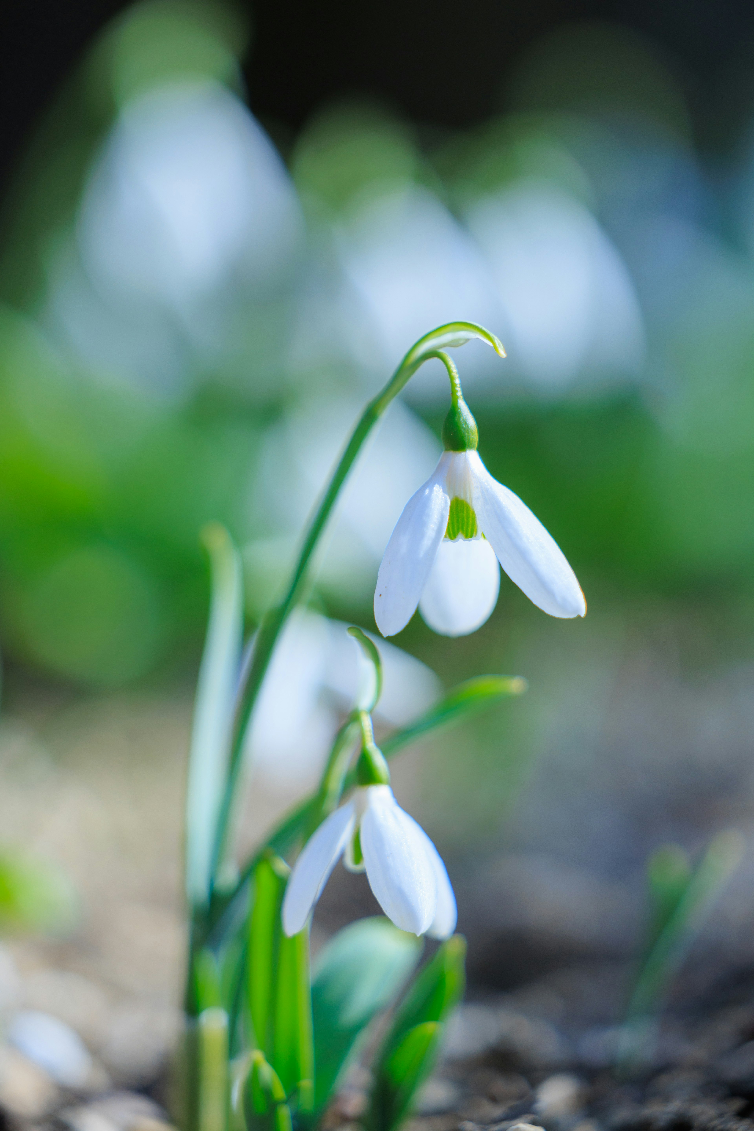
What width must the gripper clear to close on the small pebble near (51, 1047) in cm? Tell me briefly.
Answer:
About 0.6cm, judging by the image.
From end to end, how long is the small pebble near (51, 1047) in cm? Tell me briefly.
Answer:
It's about 1.2cm long.
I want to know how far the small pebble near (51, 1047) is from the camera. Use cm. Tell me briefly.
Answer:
That's 15.2cm.
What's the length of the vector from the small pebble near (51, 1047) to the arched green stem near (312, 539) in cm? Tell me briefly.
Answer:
Straight line: 8.0cm.
